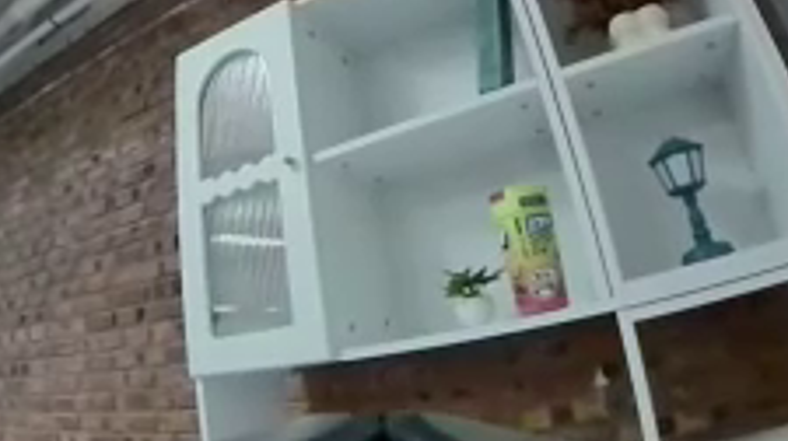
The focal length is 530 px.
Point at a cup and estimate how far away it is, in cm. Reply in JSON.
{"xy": [523, 250], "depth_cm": 68.2}
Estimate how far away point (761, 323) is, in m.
0.764
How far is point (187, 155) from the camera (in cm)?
100.3
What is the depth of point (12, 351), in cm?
165.4
